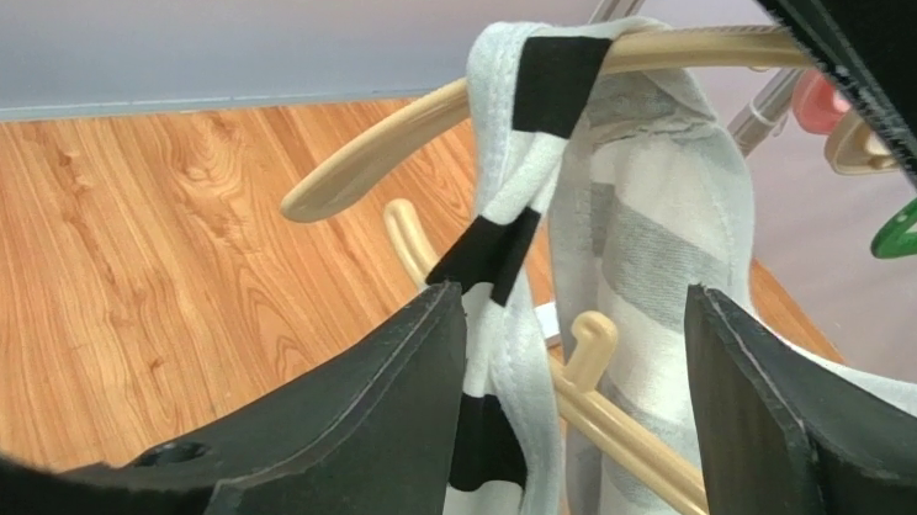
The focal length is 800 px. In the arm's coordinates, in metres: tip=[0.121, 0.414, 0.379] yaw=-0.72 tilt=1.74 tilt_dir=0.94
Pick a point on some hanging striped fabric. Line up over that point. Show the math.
Hanging striped fabric: at (634, 181)
Going straight down, the gripper lands at: (534, 363)
Gap right in the image: about 0.009 m
Gap up in the image: about 0.034 m
Image right, in the arm's axes = (cos(yaw), sin(yaw)) = (cos(-0.72), sin(-0.72)) = (0.752, -0.659)
Image up, in the arm's axes = (-sin(yaw), cos(yaw)) = (0.659, 0.752)
Move = gap right * image right + gap up * image up = 0.009 * (0.752, -0.659) + 0.034 * (0.659, 0.752) = (0.029, 0.020) m
New position = tip + move = (0.121, 0.414) + (0.029, 0.020) = (0.150, 0.434) m
Length of the move = sqrt(0.029^2 + 0.020^2) = 0.035 m
Lined up before the move (within 0.02 m)? 0.035 >= 0.02, so no
